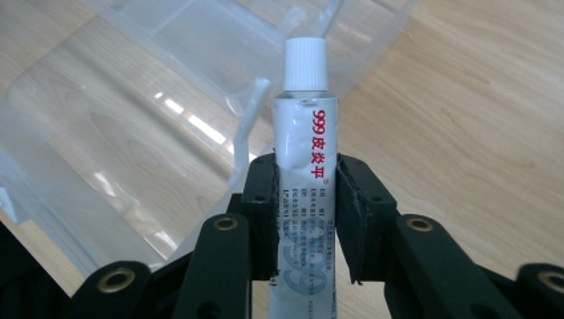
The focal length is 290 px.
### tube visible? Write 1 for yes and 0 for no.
1

